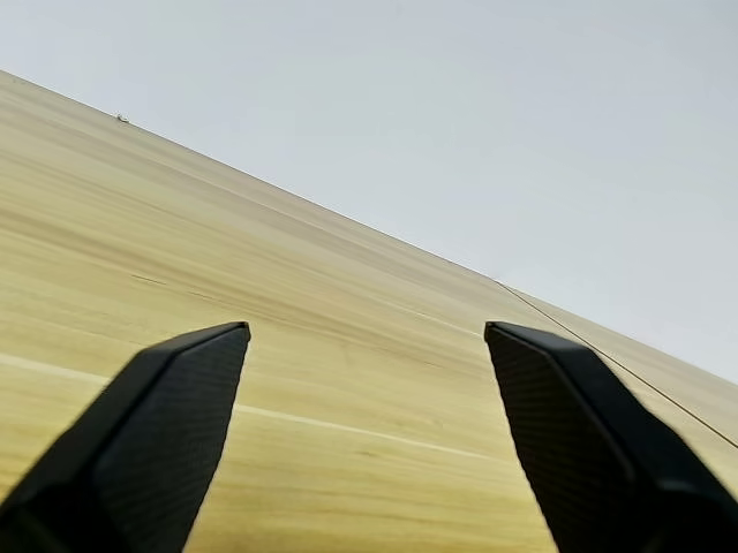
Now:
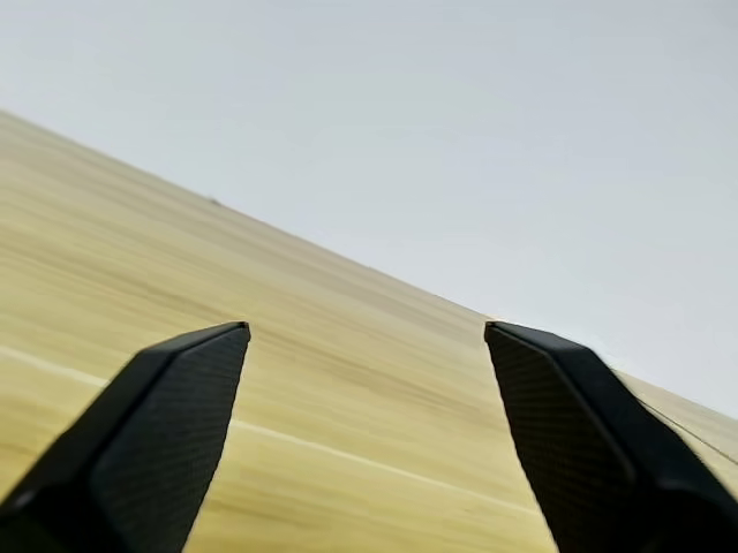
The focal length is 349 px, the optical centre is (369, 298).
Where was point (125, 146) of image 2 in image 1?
out of view
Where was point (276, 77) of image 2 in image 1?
out of view
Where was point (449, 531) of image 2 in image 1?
[321, 482]
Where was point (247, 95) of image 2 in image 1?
out of view
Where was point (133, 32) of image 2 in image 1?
out of view
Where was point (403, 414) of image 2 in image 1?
[297, 350]
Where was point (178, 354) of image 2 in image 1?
on the gripper
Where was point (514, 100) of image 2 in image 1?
out of view
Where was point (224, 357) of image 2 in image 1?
on the gripper
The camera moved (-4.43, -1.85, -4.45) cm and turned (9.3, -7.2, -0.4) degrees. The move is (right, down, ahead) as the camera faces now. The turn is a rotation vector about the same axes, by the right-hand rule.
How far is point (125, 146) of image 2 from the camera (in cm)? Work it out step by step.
Match in image 1: out of view, so can't triangulate
Depth by eye ≈ 51.5 cm
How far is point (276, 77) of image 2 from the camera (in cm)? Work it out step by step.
Match in image 1: out of view, so can't triangulate
Depth by eye ≈ 50.4 cm
